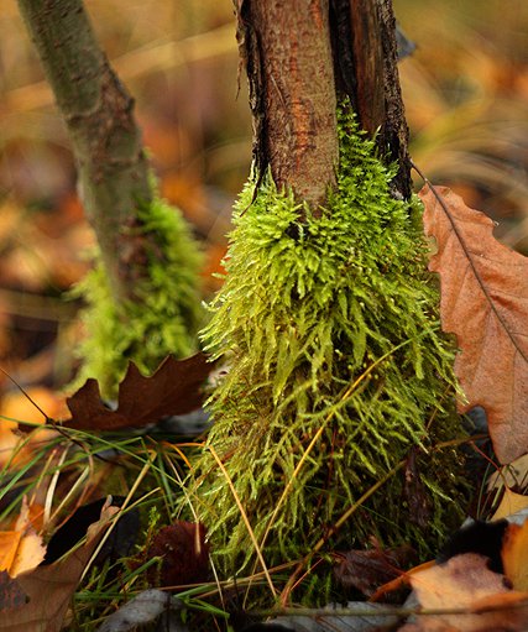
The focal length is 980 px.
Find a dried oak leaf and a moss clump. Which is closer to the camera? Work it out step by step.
Dried oak leaf: at (142, 396), depth ≈ 47.3 cm
Moss clump: at (327, 374), depth ≈ 39.2 cm
Depths: 39.2 < 47.3
Answer: moss clump
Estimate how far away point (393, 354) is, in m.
0.404
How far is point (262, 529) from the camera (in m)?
0.398
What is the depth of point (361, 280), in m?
0.396
